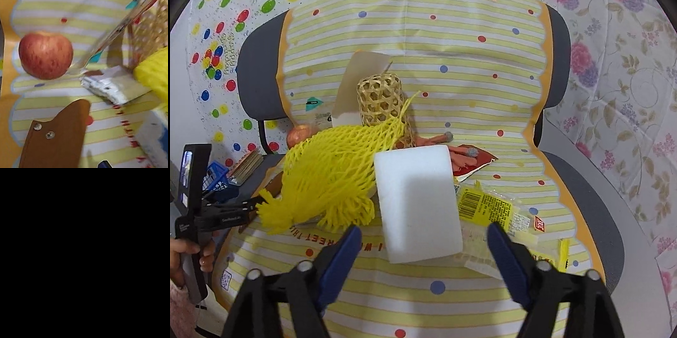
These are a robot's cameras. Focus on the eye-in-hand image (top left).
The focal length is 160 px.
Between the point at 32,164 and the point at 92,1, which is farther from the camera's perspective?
the point at 92,1

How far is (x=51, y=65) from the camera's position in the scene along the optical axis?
20.5 cm

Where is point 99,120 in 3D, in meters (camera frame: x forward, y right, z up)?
(0.177, 0.017, -0.039)

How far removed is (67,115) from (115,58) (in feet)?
0.636

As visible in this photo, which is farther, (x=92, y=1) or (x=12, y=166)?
(x=92, y=1)

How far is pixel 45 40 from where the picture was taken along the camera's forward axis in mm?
199

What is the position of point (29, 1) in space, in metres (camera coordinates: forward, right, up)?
(0.206, -0.068, 0.125)

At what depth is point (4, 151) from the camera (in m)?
0.128

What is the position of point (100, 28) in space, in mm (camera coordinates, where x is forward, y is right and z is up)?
(263, 32, 94)

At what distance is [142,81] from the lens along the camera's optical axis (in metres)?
0.137

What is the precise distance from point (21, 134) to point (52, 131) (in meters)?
0.034

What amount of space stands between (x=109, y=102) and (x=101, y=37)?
0.410ft

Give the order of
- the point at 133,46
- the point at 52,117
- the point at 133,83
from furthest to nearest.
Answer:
the point at 133,46 > the point at 133,83 > the point at 52,117

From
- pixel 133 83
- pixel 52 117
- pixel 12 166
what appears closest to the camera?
pixel 12 166

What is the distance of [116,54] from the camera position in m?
0.309

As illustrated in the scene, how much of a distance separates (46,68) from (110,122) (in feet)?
0.343

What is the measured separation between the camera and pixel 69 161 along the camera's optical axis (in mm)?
127

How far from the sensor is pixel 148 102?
0.208 m

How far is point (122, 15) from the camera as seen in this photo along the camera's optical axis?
260mm

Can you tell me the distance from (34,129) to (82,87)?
0.093 metres

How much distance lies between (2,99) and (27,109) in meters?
0.036

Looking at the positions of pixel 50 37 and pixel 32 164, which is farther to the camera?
pixel 50 37

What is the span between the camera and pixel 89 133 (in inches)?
6.33
